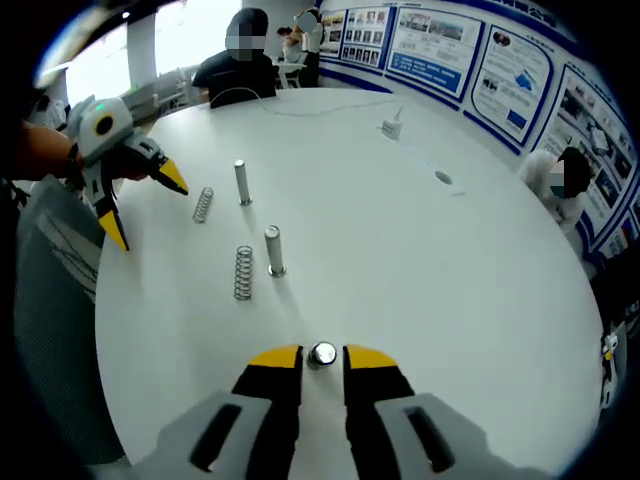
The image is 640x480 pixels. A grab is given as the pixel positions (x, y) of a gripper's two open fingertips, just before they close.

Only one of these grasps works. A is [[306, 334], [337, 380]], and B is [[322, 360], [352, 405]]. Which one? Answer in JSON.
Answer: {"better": "A", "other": "finger_hits_object"}

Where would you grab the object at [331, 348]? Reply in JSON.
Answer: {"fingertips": [[300, 340], [339, 375]]}

